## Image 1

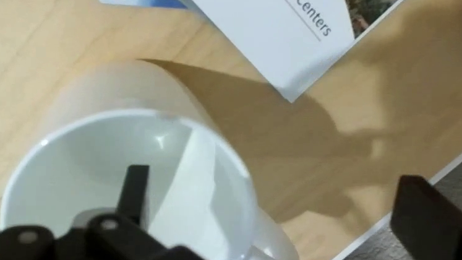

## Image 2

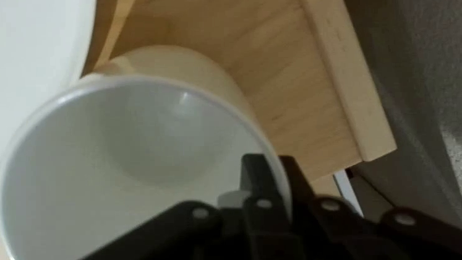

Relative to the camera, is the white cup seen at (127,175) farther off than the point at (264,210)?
yes

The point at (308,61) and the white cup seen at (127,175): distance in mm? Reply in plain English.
About 104 millimeters apart.

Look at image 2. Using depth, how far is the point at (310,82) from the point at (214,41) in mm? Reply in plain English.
Estimated: 52 millimeters.

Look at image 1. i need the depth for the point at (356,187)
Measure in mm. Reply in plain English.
It's 308 millimeters away.

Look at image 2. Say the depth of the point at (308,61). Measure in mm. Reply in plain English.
The camera is 226 millimeters from the point at (308,61).

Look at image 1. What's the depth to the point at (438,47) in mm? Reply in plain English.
Depth: 279 millimeters.

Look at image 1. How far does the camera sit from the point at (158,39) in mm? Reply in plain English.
It's roughly 238 millimeters from the lens.

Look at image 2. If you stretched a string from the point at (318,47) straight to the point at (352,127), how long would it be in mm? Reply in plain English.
It comes to 46 millimeters.

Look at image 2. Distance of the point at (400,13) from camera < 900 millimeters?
yes

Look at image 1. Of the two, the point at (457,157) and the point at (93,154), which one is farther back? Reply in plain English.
That would be the point at (457,157).

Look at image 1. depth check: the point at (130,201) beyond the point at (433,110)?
no

